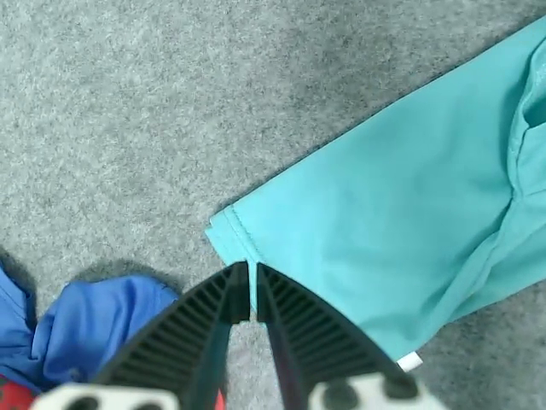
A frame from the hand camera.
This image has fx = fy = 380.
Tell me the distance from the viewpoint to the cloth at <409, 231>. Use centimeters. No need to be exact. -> 25cm
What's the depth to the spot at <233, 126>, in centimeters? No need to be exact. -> 27cm
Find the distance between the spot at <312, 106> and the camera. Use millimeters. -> 261mm
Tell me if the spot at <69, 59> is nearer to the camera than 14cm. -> no
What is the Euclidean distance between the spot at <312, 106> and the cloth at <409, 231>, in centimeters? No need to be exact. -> 11cm
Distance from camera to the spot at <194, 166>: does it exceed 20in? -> no
